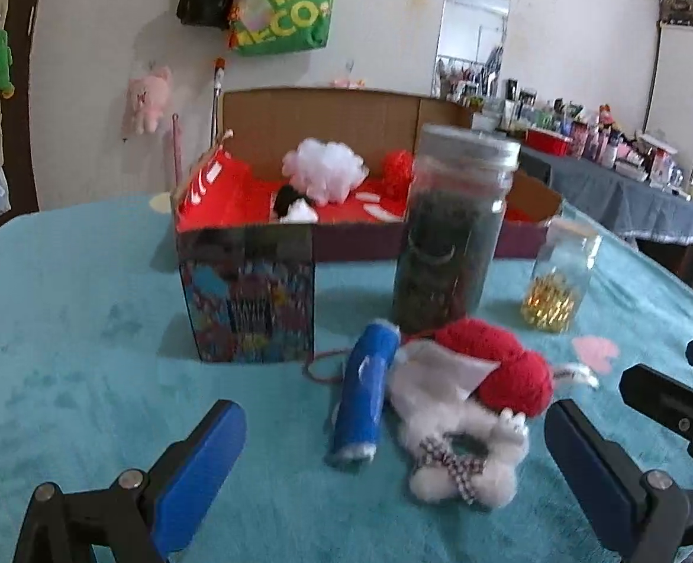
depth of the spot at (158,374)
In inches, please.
7.3in.
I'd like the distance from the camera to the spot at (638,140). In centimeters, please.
128.0cm.
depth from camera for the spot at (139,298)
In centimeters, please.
24.9cm.
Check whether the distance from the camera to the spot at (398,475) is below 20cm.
Yep.
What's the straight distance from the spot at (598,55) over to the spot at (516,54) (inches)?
20.3in.
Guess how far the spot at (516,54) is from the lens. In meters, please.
1.217m.
